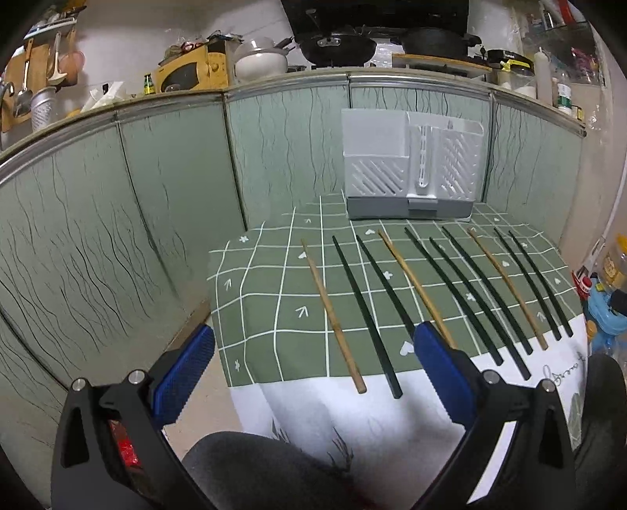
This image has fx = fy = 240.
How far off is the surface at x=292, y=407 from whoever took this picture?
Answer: 0.182 m or so.
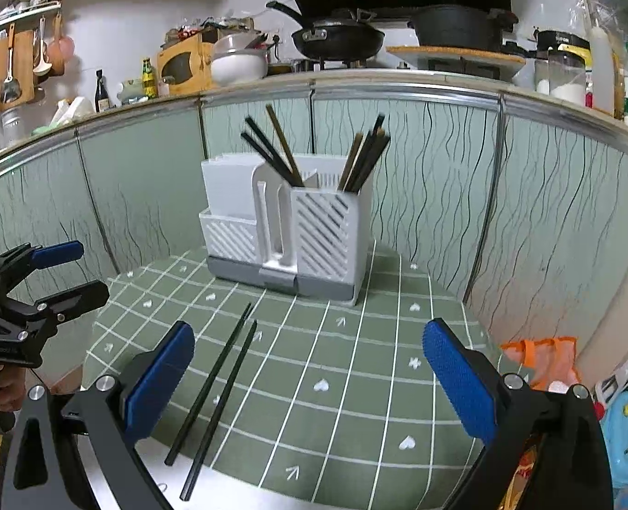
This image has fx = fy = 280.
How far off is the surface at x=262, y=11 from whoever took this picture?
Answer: 1.067 m or so.
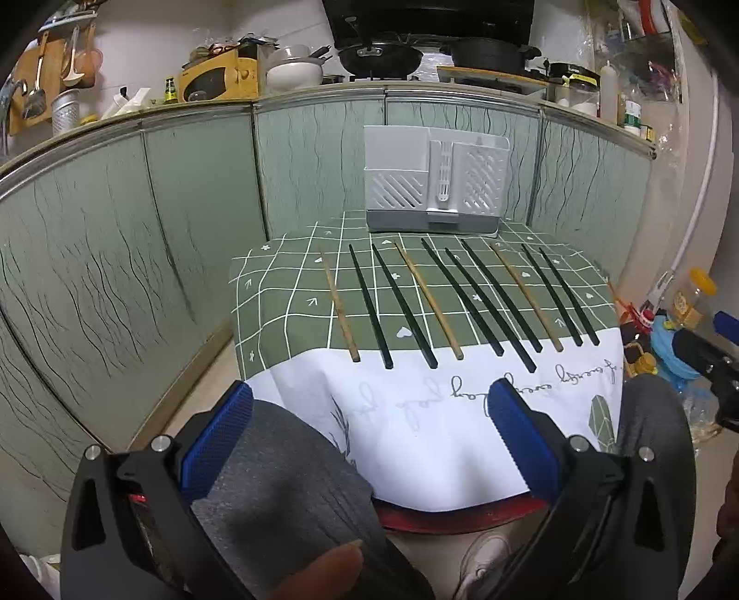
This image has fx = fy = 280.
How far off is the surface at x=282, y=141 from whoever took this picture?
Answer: 0.786 m or so.
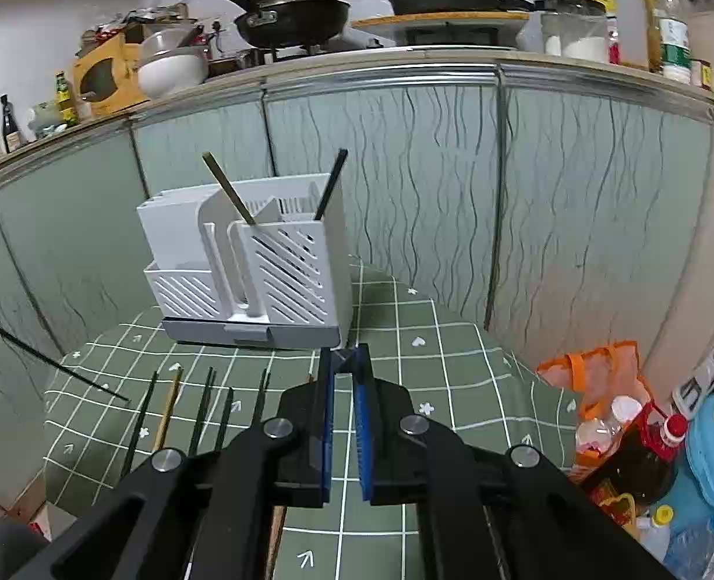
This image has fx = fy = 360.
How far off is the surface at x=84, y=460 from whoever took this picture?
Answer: 0.270 m or so.
